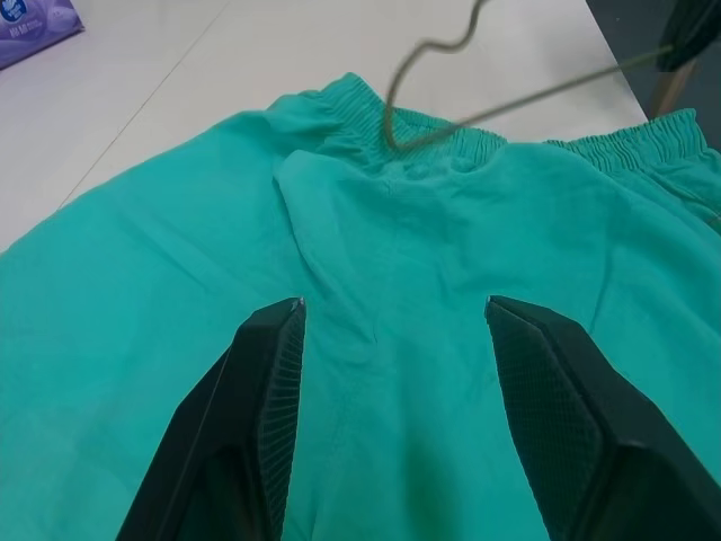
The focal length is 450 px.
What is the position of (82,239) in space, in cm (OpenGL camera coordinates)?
(-14.8, 1.9, -23.5)

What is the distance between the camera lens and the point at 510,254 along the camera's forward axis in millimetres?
200

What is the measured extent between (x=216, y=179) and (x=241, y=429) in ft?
0.69

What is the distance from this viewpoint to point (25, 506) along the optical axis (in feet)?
0.52

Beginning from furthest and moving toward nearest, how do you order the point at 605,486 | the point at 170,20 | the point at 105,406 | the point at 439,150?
the point at 170,20, the point at 439,150, the point at 105,406, the point at 605,486

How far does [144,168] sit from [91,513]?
0.602 feet

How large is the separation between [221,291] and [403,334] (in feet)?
0.29

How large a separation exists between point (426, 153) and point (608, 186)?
0.10 m

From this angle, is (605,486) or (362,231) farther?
(362,231)

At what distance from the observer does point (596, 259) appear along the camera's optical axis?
0.20 meters

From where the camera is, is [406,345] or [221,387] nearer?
[221,387]

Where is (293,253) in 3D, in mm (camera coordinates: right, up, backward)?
(-32, 10, -212)

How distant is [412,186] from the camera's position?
0.21 m

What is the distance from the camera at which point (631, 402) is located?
63 mm

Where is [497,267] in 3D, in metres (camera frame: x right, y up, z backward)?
(0.060, 0.003, -0.198)

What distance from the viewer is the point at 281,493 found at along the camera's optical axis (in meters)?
0.07

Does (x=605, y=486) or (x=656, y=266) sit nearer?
(x=605, y=486)

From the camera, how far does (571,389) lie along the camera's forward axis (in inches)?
2.60

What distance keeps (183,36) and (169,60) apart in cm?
5.4

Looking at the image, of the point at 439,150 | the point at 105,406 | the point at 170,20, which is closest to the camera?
the point at 105,406

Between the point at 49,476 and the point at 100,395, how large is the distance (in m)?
0.03

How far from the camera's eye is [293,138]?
0.26 meters

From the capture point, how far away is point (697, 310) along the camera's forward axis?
0.590 ft
